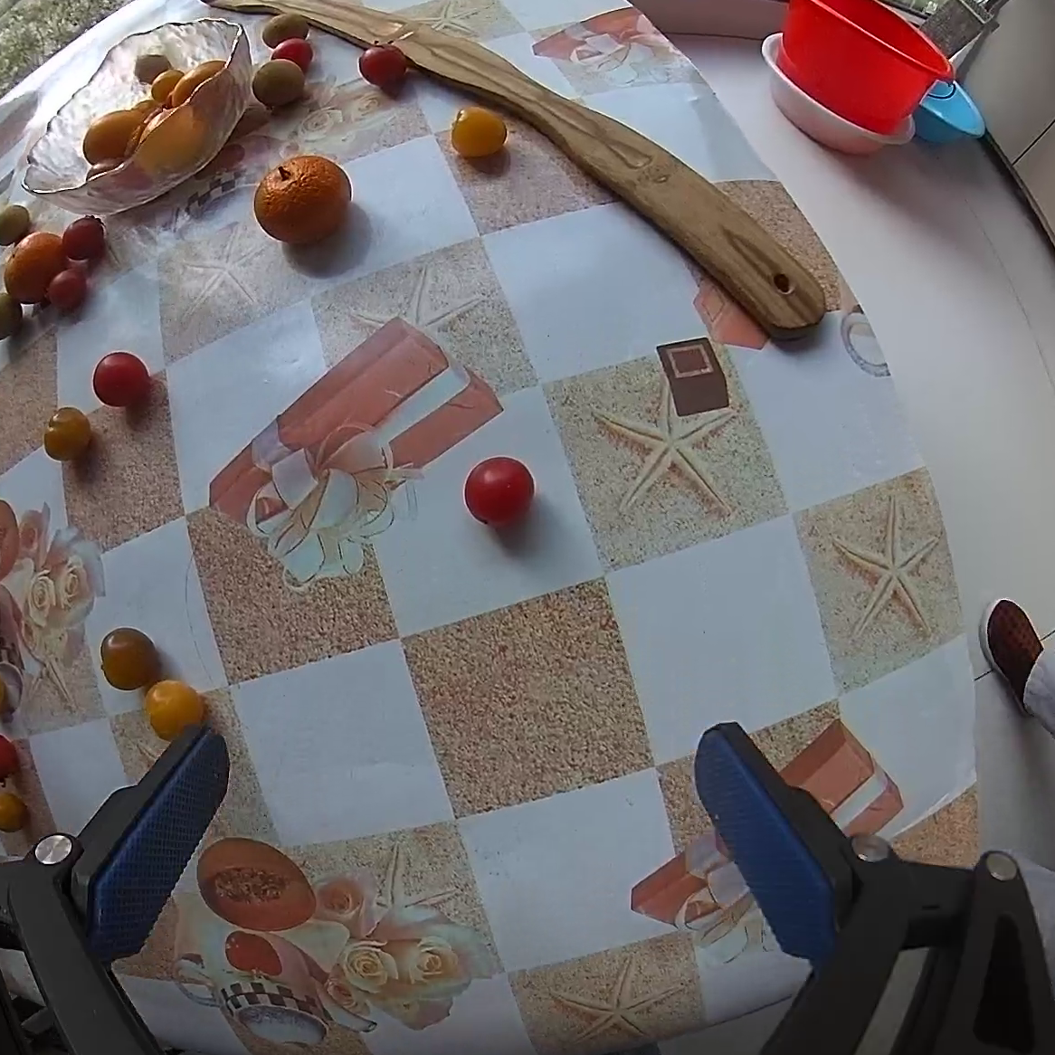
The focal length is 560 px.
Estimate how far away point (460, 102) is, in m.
0.177
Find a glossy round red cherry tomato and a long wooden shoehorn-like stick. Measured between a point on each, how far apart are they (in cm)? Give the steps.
Glossy round red cherry tomato: pixel (500, 486), depth: about 15.5 cm
Long wooden shoehorn-like stick: pixel (646, 175), depth: about 15.4 cm
Difference in the image plane: about 13.0 cm
Depth difference = 15.5 - 15.4 = 0.1 cm
Straight-line distance = sqrt(difference in the image plane^2 + depth difference^2) = sqrt(13.0^2 + 0.1^2) = 13.0 cm
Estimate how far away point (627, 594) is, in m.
0.164
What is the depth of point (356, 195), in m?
0.182
